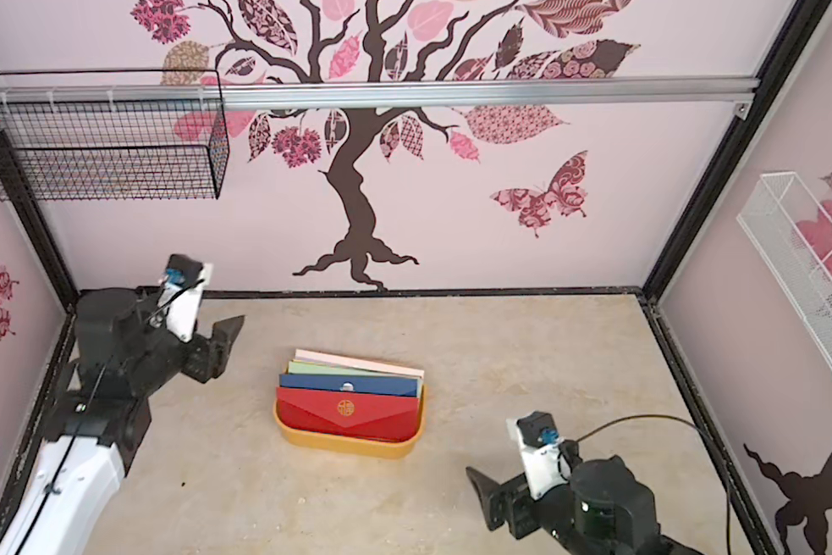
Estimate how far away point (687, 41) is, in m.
0.919
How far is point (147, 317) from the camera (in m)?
0.710
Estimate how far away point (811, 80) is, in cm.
88.4
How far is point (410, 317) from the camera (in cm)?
120.5
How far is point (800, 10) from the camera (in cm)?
84.6
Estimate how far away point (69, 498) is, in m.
0.497
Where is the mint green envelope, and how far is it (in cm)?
(296, 367), 102.6 cm
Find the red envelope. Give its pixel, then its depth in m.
(331, 413), 0.948 m
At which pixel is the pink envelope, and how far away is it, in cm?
(330, 360), 104.8 cm
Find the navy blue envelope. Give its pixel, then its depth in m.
(377, 385), 0.985 m
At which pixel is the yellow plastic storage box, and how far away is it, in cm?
(306, 437), 95.9 cm
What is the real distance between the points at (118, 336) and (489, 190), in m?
0.775
